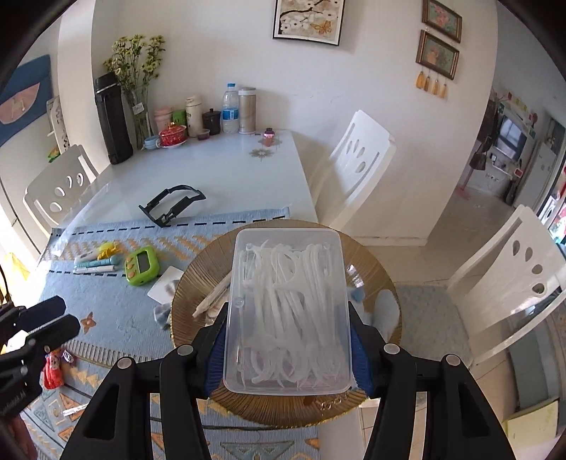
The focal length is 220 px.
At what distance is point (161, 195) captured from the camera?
1.484 feet

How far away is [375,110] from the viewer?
2.565ft

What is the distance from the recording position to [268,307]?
0.343 feet

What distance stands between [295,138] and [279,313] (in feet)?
3.101

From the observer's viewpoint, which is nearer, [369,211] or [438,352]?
[438,352]

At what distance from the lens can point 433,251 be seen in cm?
150.8

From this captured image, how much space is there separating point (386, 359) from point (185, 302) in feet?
0.768

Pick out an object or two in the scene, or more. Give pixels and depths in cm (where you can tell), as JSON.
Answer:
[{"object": "gold bowl", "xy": [198, 280], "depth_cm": 26.1}, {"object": "small red toy", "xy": [53, 372]}]

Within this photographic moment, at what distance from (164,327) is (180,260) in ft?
0.411

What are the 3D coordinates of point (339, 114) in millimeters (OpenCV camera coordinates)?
(236, -599, 801)

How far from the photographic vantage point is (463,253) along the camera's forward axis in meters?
1.538

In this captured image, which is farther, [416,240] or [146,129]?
[416,240]

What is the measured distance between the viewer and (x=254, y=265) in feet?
0.380

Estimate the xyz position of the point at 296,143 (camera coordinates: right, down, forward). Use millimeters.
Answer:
(48, -485, 900)

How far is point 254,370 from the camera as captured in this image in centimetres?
8.9

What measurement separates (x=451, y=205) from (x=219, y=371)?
294.9cm

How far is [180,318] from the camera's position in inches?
8.74

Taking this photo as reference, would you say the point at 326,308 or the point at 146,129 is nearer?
the point at 326,308
